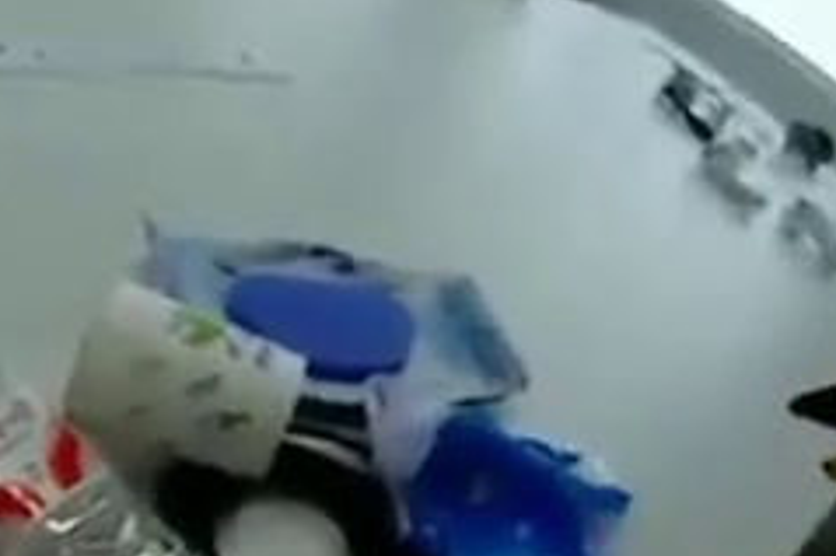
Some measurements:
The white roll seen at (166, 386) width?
~7.9 cm

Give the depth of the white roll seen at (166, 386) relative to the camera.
~26.1 cm

